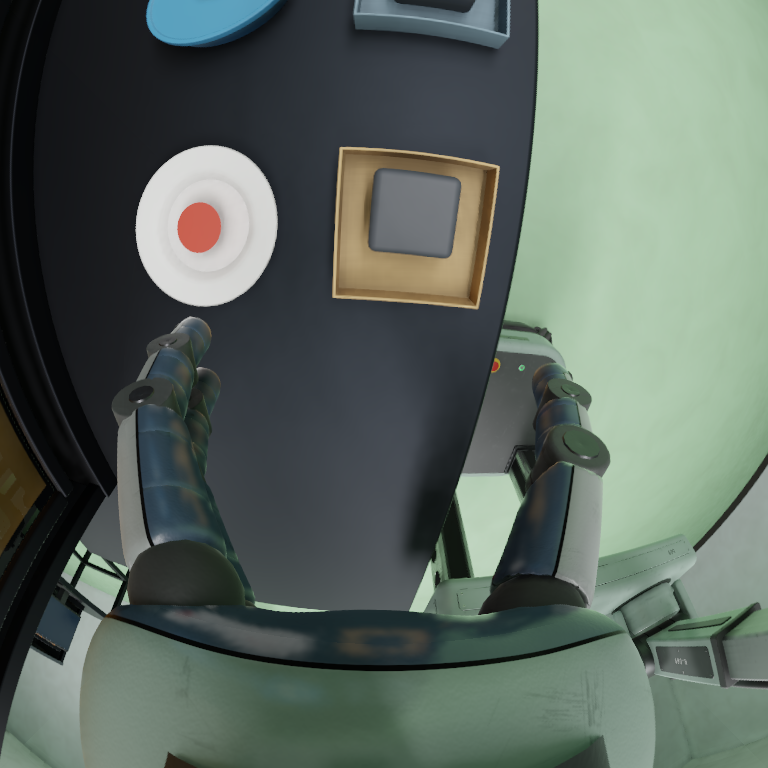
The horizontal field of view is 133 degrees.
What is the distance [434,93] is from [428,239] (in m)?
0.166

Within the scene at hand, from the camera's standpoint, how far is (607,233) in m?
0.956

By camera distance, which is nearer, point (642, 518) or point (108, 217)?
point (108, 217)

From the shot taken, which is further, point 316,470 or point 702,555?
point 702,555

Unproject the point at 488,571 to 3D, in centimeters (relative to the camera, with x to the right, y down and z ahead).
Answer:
(79.6, 142.9, 216.0)

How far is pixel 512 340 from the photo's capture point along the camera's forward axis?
92.9 cm

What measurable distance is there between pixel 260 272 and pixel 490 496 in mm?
1682

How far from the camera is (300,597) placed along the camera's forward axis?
76.7cm

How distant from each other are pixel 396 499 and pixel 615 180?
129.6 cm

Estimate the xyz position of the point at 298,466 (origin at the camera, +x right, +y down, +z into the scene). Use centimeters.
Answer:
(-13.2, 12.7, 48.8)

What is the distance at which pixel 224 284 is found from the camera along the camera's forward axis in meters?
0.323

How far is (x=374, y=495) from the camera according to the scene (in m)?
0.525

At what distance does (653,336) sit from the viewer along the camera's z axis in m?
1.174

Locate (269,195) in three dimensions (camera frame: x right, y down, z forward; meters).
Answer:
(-0.112, -0.185, 0.275)

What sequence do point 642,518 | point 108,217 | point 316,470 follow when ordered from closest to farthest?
point 108,217
point 316,470
point 642,518

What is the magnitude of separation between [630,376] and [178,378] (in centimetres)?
172.8

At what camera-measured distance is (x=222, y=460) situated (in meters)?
0.484

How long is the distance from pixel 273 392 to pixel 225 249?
0.192 meters

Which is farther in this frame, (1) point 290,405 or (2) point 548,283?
(2) point 548,283

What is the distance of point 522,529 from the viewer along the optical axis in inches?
2.42

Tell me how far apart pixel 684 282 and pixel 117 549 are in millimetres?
2455

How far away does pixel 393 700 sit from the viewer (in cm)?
2.0

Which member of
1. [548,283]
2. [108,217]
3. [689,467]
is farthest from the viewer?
[689,467]
